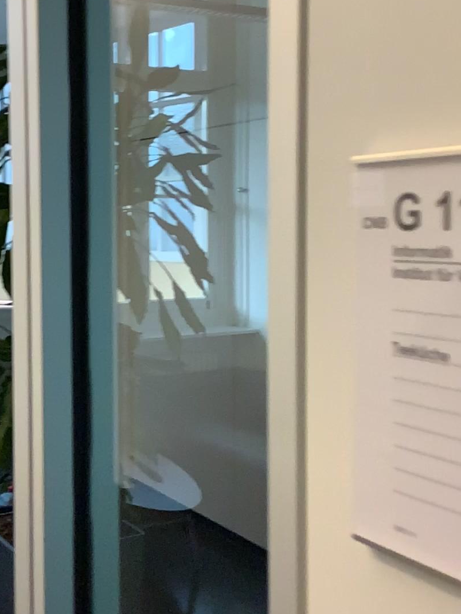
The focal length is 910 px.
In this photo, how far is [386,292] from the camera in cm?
49

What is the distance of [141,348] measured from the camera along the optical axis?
2561 mm

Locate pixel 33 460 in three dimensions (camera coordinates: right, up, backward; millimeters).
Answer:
(-209, -163, -965)

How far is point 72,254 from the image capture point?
95 centimetres

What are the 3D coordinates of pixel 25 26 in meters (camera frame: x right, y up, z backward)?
(-0.22, 0.30, -0.94)

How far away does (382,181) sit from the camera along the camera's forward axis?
49cm

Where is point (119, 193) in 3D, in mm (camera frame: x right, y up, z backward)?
(-330, 337, -2697)

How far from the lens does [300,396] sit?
56 cm

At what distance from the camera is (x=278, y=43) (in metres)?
0.55

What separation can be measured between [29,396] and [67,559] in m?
0.18

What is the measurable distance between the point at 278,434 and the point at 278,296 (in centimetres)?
9

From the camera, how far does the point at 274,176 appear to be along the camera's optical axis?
55 centimetres

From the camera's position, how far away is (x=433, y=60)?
0.46 metres

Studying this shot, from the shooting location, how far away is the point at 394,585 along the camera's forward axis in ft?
1.68
